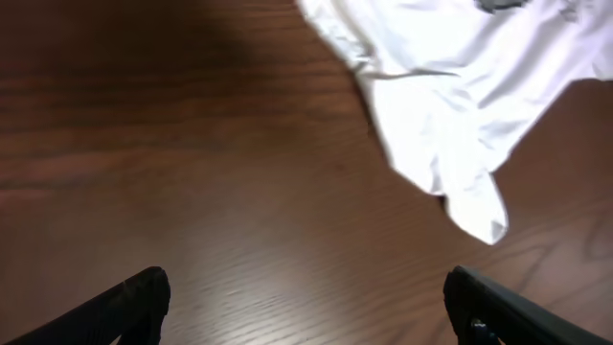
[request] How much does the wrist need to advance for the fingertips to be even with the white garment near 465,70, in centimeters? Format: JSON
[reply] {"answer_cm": 23.1}
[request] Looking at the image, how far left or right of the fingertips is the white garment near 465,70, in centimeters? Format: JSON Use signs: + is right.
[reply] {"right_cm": 14.6}
